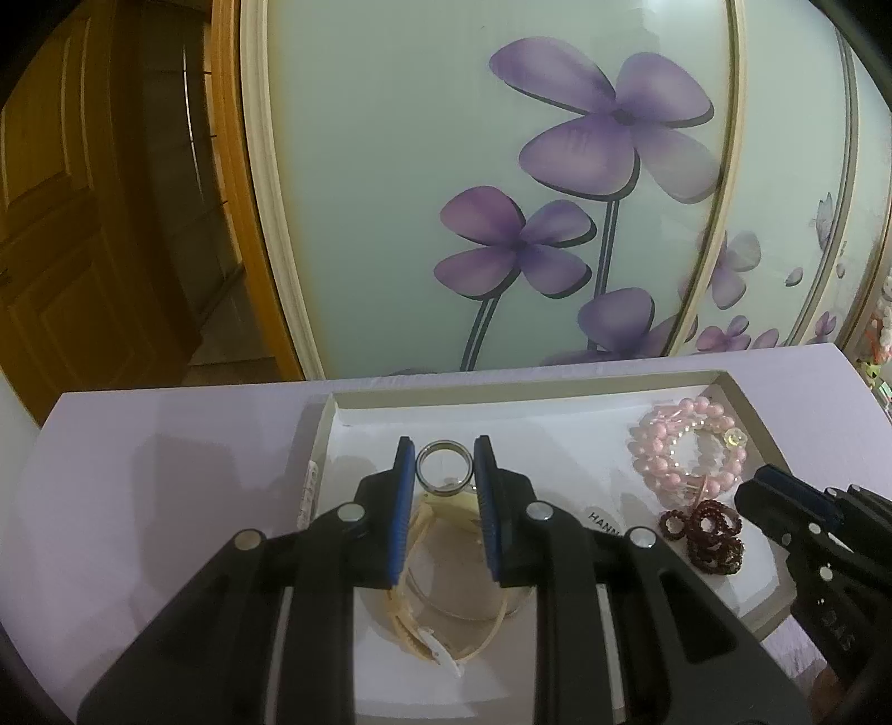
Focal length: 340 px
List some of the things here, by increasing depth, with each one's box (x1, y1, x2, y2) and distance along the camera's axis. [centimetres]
1. beige headband: [385, 491, 508, 675], 13.2 cm
2. pink bead bracelet: [631, 396, 748, 505], 18.4 cm
3. white tray: [303, 371, 795, 725], 19.8 cm
4. floral glass panel: [269, 0, 731, 377], 45.3 cm

